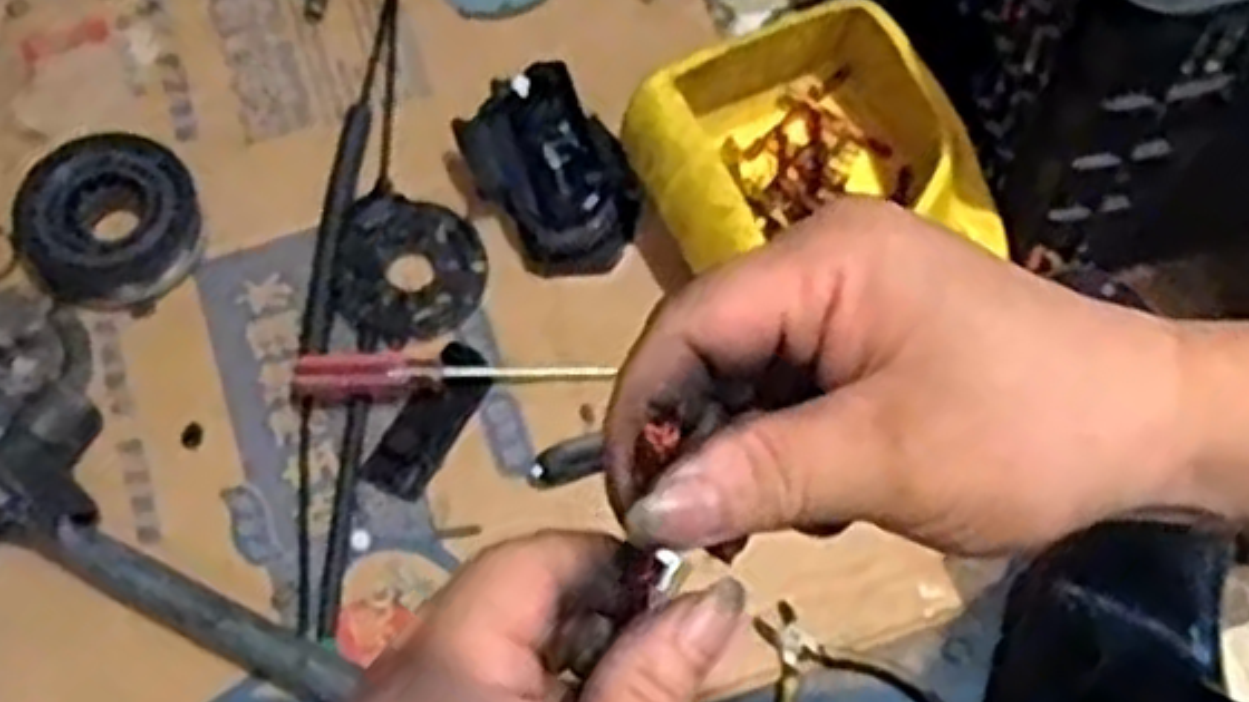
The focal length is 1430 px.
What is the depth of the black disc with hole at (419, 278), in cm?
86.6
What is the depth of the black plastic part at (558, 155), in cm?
86.9
